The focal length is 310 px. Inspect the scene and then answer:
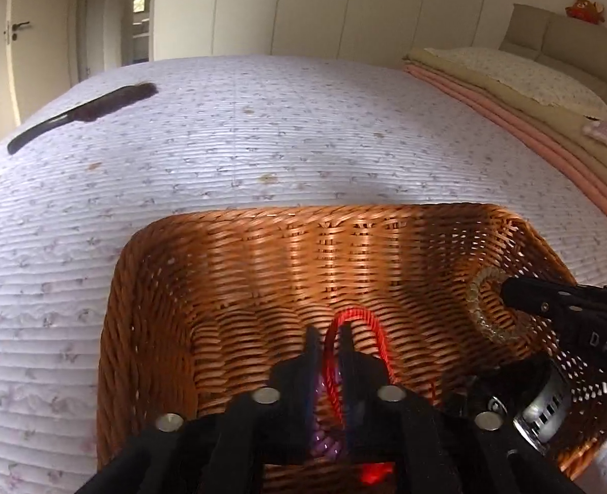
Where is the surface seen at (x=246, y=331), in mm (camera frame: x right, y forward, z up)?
(-34, 177, -49)

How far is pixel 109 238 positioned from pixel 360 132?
387 millimetres

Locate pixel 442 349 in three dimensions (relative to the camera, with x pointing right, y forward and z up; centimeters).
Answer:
(8.7, 17.7, -6.5)

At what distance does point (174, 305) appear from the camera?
164 millimetres

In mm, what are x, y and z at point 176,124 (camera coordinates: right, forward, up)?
(-196, 424, 186)

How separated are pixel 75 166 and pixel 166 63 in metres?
0.780

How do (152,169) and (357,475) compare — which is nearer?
(357,475)

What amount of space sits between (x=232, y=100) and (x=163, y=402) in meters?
0.540

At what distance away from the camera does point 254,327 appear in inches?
7.09

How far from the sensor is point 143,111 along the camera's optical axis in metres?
0.470

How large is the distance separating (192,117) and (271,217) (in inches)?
14.47

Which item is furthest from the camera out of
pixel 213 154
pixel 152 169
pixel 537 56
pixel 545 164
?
pixel 537 56

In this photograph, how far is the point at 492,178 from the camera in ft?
1.397

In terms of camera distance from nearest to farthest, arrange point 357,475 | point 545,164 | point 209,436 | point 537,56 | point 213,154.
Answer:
point 209,436, point 357,475, point 213,154, point 545,164, point 537,56

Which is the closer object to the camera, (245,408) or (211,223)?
(245,408)

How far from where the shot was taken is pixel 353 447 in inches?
2.52

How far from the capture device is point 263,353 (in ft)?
0.550

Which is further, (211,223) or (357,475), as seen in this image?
(211,223)

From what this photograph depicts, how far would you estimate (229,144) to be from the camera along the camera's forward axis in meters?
0.379

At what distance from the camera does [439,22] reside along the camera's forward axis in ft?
5.023

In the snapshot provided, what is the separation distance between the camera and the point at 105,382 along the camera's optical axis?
9.3 cm

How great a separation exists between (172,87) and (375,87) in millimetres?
529

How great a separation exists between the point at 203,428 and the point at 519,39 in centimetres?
186.0
